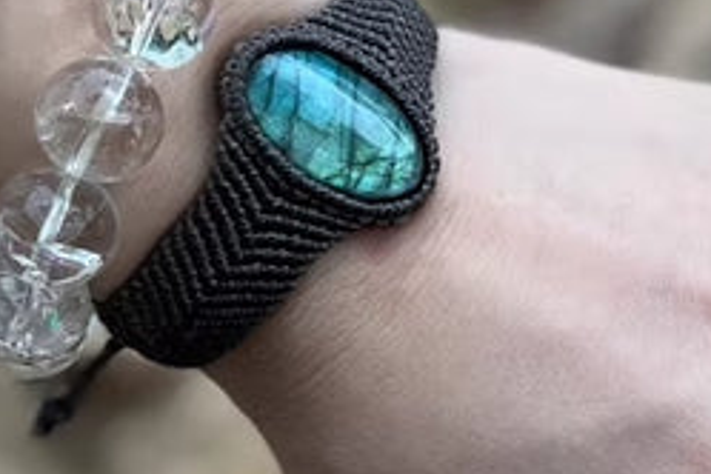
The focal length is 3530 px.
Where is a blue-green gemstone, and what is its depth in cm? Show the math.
Location: (335, 124)
Edge pixels: (255, 67), (415, 187)
Size in the image = sqrt((415 - 255)^2 + (187 - 67)^2) = 200 px
True size: about 2.5 cm
Depth = focal length * true size / size in the image = 3530 * 2.5 / 200 = 44.1 cm
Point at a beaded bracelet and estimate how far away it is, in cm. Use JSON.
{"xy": [115, 84], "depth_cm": 43.2}
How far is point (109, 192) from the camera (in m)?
0.435
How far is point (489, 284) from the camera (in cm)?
44.1
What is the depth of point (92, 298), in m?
0.443
